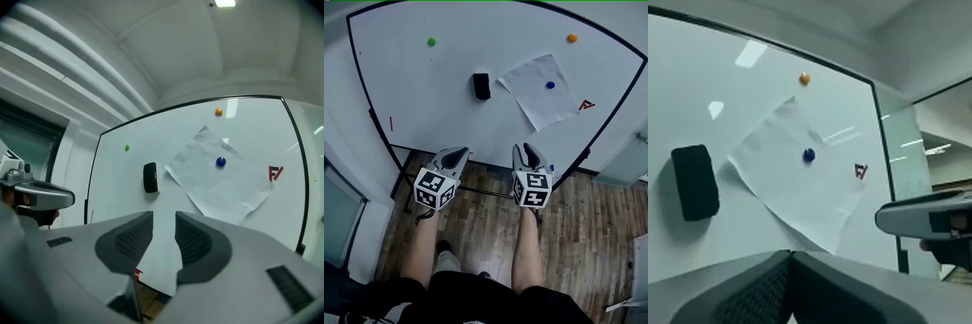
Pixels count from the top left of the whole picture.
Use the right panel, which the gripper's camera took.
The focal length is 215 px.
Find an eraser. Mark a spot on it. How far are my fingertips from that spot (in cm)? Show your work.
Where the fingertips would meet: at (807, 245), depth ≈ 11.0 cm
Eraser: at (694, 183), depth ≈ 30.2 cm
Ahead = object depth - fingertip depth = 30.2 - 11.0 = 19.2 cm
Right of the fingertips ≈ -15.3 cm
Down from the fingertips ≈ 0.1 cm
Distance = √(ahead² + right² + down²) = √(19.2² + (-15.3)² + 0.1²) = 24.6 cm
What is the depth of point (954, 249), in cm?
18.2
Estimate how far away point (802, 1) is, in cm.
210.7
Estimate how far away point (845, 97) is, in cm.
61.4
